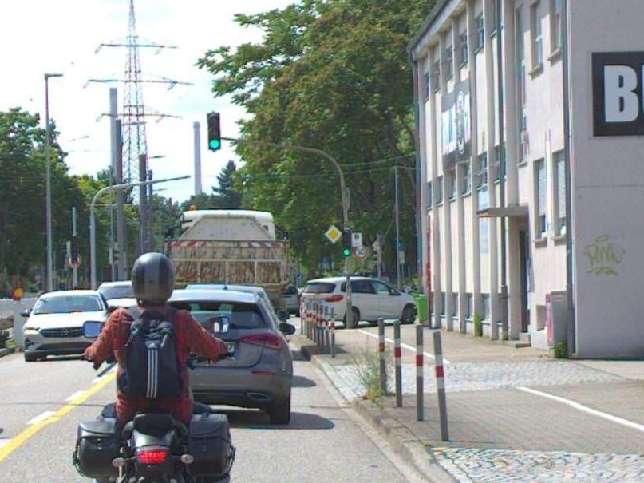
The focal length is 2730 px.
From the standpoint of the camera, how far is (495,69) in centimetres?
6463

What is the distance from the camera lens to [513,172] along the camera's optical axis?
6031 cm

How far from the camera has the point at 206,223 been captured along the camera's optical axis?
2442 inches

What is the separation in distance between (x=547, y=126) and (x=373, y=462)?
33515 millimetres

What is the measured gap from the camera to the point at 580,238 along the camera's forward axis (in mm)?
49016

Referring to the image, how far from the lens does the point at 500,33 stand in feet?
212

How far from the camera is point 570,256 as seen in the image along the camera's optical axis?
50.9 meters

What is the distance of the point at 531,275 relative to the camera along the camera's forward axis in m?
56.1

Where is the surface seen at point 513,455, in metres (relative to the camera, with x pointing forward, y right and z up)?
(22.16, 1.55, -1.72)

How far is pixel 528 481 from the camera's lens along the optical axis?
64.8 feet

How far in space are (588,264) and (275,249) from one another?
31.4 ft

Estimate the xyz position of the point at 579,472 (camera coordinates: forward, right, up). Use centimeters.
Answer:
(2045, 193, -171)

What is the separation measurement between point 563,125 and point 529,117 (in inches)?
191

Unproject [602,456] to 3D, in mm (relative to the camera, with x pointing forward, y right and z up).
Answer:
(21892, 2248, -1710)

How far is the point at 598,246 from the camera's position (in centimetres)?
4624
